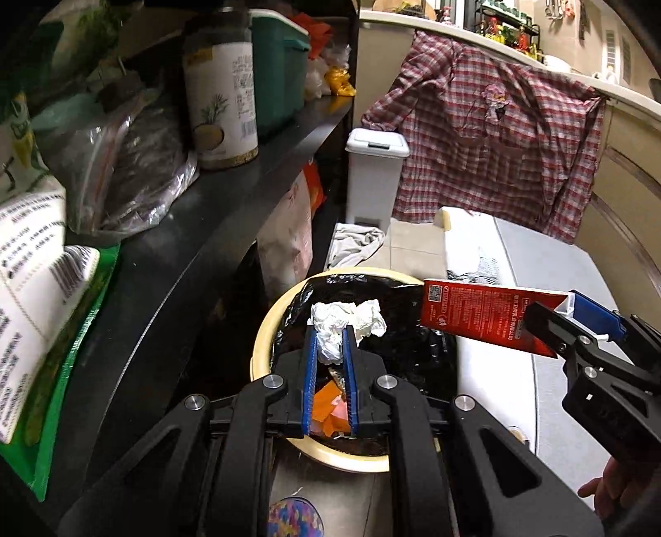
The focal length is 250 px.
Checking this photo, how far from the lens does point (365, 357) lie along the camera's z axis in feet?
0.305

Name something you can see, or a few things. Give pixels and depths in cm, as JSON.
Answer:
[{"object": "lined bin", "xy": [265, 330], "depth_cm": 30.0}]

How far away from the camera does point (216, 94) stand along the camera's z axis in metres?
0.158

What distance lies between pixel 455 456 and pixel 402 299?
302mm

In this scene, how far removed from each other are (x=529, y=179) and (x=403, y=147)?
1.677 ft

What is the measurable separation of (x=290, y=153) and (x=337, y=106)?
1.307 ft

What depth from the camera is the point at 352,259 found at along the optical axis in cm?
82.1

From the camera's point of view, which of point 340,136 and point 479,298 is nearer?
point 479,298

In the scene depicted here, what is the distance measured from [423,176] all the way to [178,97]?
0.966m

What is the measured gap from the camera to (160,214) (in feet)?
0.489

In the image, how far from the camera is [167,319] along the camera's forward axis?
0.102 metres

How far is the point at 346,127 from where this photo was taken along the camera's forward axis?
2.840 ft

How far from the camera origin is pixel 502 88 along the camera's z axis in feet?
1.906

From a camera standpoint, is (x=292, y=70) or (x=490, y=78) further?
(x=490, y=78)

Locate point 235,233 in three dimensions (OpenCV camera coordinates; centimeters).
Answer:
(-6.6, -2.5, 16.5)

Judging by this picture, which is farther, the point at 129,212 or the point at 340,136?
the point at 340,136

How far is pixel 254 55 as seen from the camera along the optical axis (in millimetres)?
183

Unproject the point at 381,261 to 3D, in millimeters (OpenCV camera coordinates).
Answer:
(168, -24, 840)
